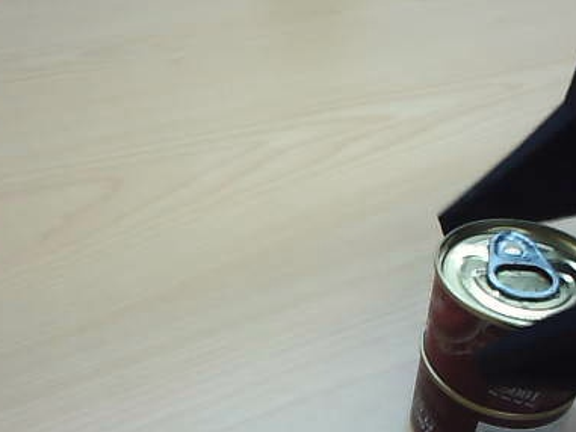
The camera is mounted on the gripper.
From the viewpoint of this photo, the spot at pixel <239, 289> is 318 mm away.
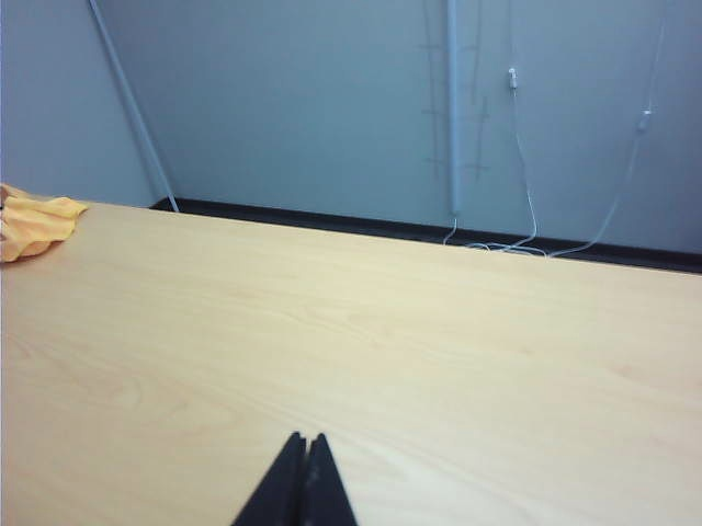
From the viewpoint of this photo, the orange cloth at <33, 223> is 924 mm away.
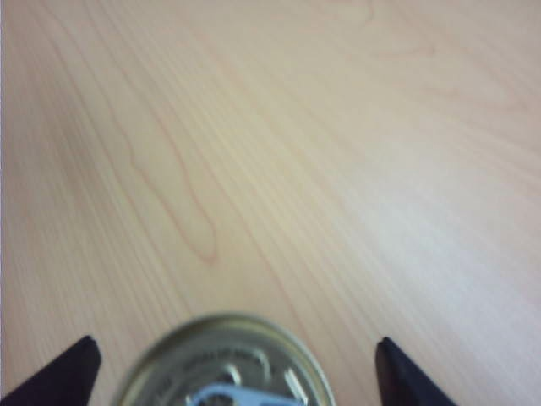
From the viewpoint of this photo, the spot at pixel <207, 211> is 211 mm away.
